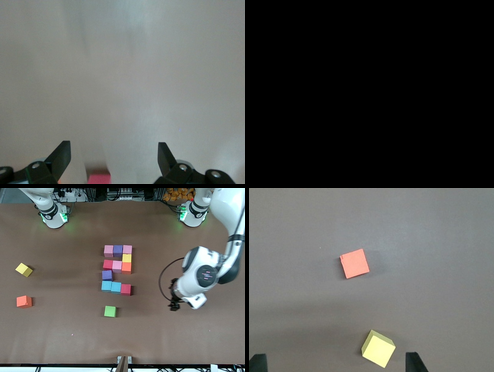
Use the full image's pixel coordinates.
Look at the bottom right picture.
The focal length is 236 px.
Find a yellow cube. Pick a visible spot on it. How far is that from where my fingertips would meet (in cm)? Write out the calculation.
Where the fingertips would meet: pixel (337, 355), depth ≈ 16.4 cm
Yellow cube: pixel (378, 349), depth ≈ 58.0 cm
Forward = object depth - fingertip depth = 58.0 - 16.4 = 41.6 cm
Right of the fingertips ≈ 7.6 cm
Down from the fingertips ≈ 13.5 cm
Straight-line distance = √(forward² + right² + down²) = √(41.6² + 7.6² + 13.5²) = 44.4 cm
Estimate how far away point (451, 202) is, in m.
0.640
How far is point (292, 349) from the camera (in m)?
0.636
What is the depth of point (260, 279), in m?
0.635
